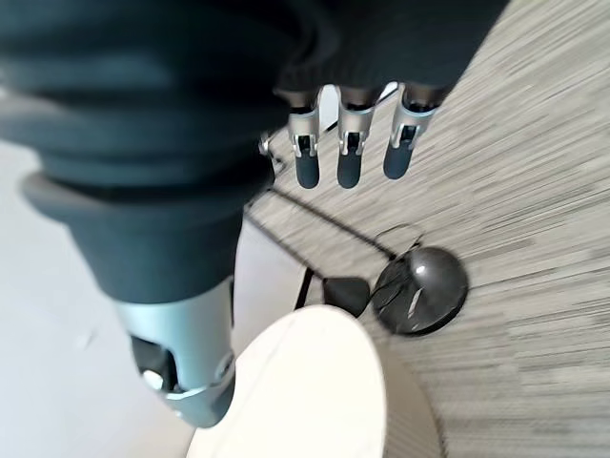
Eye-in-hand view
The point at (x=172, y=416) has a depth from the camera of 80.1 centimeters.
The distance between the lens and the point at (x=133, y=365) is 78.9 centimeters.
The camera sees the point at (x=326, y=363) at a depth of 64.0 centimeters.
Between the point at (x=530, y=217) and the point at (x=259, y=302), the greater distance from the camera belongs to the point at (x=259, y=302).
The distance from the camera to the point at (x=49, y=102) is 3.9 centimeters.
